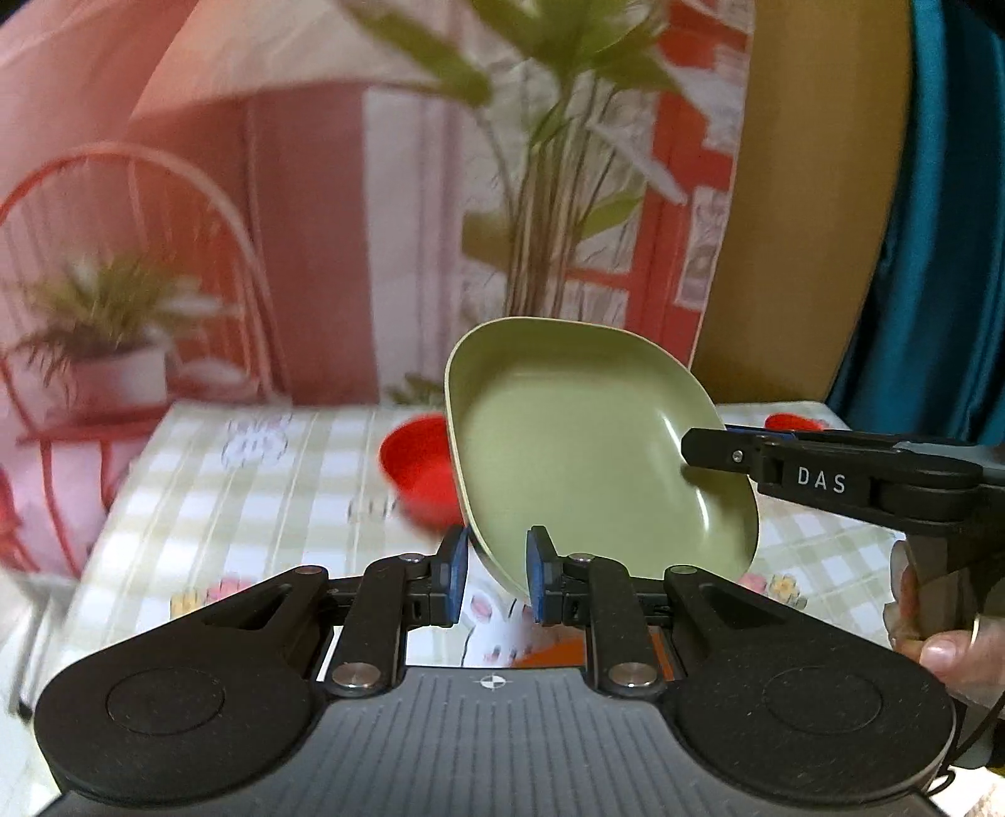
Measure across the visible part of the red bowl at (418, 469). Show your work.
Actual span ≈ 9.2 cm
Edge pixels: (408, 421), (427, 530)
Span in the image = √((427 − 408)² + (530 − 421)²) = 111 px
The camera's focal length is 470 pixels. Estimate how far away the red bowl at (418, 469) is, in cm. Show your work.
Distance from the camera = focal length × actual span ÷ span in the image = 470 × 9.2 ÷ 111 = 39.0 cm
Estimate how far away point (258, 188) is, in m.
0.364
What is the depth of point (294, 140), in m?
0.346
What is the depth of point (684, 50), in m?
0.325
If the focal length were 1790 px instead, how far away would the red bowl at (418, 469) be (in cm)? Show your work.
Distance from the camera = focal length × actual span ÷ span in the image = 1790 × 9.2 ÷ 111 = 148.4 cm
